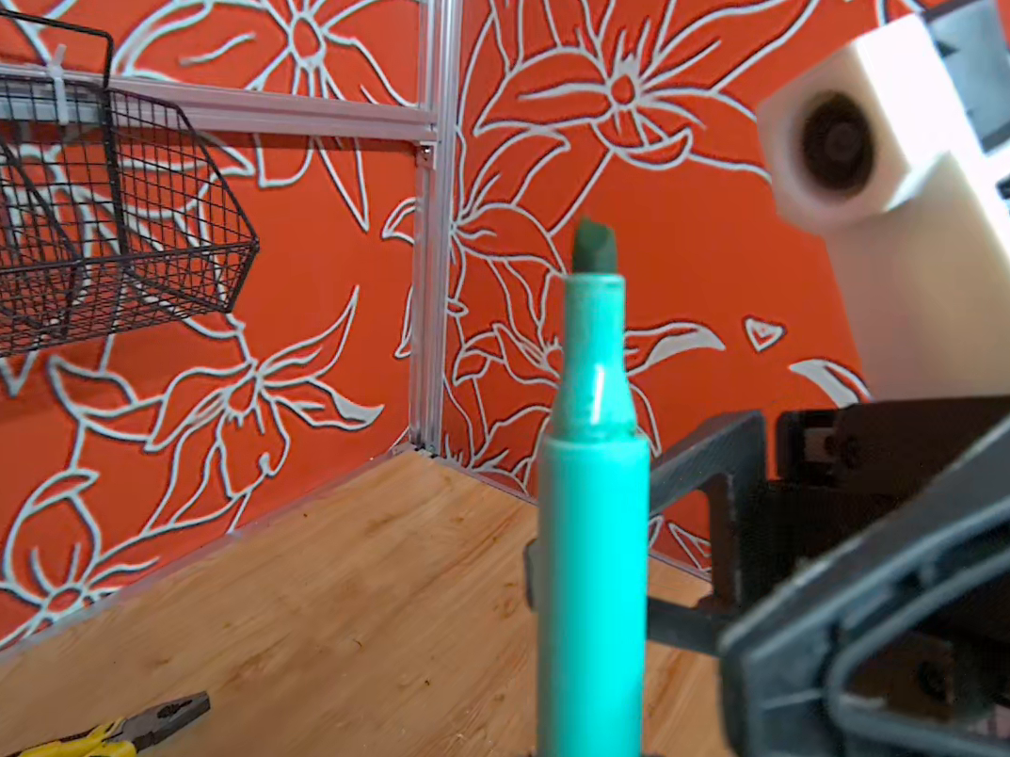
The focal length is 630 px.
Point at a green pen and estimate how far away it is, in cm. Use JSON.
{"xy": [592, 576], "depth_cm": 8.2}
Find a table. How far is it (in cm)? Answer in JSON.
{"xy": [294, 673], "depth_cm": 52.7}
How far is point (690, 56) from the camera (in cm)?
63.3
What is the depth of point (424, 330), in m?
0.878
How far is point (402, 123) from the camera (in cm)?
72.3
